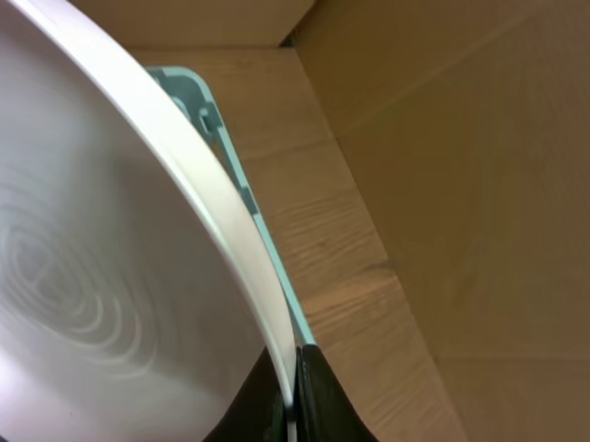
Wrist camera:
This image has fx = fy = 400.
Query: Guess how far the point at x=307, y=268 is from the lens. Measure in inches. Roughly is fine.
Result: Approximately 21 inches.
Query: Say the depth of the point at x=214, y=119. Measure in inches. Roughly is fine.
Result: Approximately 16 inches.
Query: The point at x=245, y=405 and the point at x=455, y=333: how much farther off is the second one in inches? Roughly is fine.
Result: Approximately 20 inches.
Query: Where along the depth axis is the point at x=564, y=46, counting from the camera in inches? Roughly is fine.
Result: Approximately 16 inches.
Query: What's the camera depth reading for the point at x=430, y=415 in inches? Roughly is fine.
Result: Approximately 22 inches.
Query: How much distance separates the camera from the point at x=557, y=312 in inches? Roughly is fine.
Result: Approximately 18 inches.
Query: Calculate the distance from the point at x=455, y=333 to the point at x=307, y=268. Measure in inches. Roughly is fine.
Result: Approximately 9 inches.
